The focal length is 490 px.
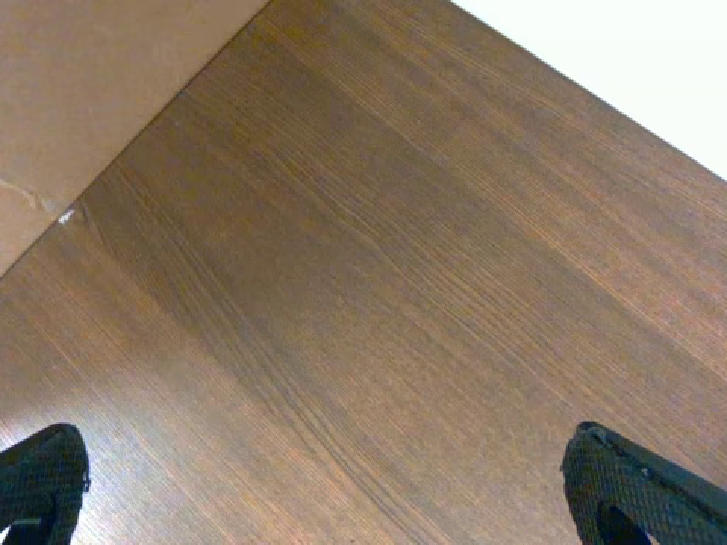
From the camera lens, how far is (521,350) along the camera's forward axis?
43.5 centimetres

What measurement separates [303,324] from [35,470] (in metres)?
0.38

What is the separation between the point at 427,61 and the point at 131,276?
0.37 metres

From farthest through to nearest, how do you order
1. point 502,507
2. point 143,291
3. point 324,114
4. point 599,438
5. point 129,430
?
point 324,114
point 143,291
point 129,430
point 502,507
point 599,438

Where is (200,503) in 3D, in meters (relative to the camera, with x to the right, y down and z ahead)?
(-0.143, 0.203, 0.421)

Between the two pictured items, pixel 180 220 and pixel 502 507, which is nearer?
pixel 502 507

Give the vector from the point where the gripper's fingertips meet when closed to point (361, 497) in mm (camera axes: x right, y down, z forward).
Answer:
(5, 156, 320)

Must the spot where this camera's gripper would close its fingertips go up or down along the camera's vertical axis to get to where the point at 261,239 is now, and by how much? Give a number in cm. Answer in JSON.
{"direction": "up", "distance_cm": 6.5}

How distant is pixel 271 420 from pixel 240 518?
0.284ft

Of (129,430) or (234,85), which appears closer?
(129,430)

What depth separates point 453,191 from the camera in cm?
47.1

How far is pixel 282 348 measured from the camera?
0.45 m

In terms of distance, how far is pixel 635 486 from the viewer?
0.252ft

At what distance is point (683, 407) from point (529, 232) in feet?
0.62

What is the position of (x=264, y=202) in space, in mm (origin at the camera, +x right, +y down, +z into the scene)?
(-99, -70, 481)

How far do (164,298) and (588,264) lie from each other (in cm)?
39.4

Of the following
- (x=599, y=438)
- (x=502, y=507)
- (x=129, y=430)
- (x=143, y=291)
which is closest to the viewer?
(x=599, y=438)

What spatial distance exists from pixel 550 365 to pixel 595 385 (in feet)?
0.13

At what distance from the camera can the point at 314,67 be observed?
0.51 m

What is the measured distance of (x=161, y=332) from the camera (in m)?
0.46

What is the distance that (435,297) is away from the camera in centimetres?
45.0

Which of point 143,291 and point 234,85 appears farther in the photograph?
point 234,85

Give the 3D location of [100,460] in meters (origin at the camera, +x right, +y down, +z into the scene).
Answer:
(-0.242, 0.173, 0.434)

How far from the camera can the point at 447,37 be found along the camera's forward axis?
510 mm

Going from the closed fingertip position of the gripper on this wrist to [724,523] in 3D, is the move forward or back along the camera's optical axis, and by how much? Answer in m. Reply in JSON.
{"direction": "back", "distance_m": 0.033}

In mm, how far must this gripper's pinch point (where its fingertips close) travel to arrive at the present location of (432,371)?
351

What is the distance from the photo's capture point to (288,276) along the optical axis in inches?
18.21
